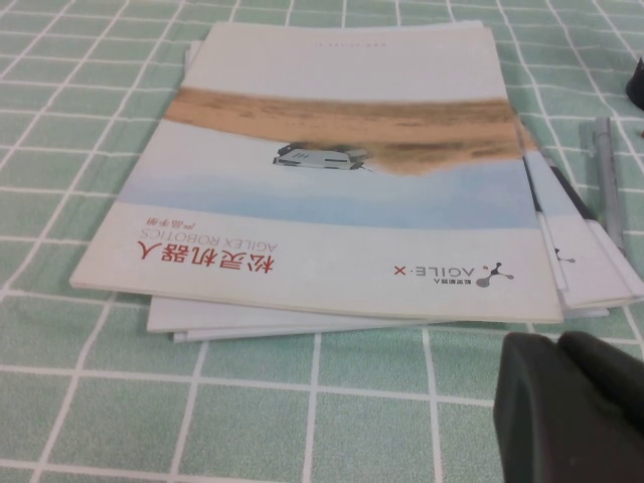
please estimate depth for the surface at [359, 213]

33.8 centimetres

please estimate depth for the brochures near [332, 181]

36.1 centimetres

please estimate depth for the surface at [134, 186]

36.2 centimetres

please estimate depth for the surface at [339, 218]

33.5 centimetres

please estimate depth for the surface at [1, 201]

37.0 centimetres

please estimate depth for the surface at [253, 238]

32.4 centimetres

